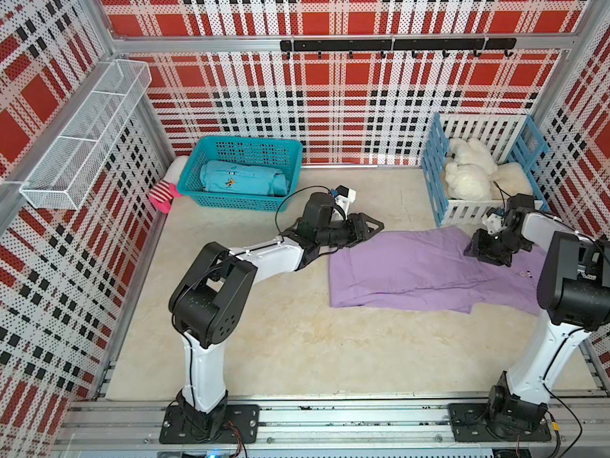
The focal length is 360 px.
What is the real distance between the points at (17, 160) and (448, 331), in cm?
98.3
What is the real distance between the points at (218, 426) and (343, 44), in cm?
90.0
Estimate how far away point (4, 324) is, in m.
0.625
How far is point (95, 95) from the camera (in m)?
0.803
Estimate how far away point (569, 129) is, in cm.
97.6
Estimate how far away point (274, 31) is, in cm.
91.2
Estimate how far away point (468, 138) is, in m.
1.135
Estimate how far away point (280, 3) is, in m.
0.858
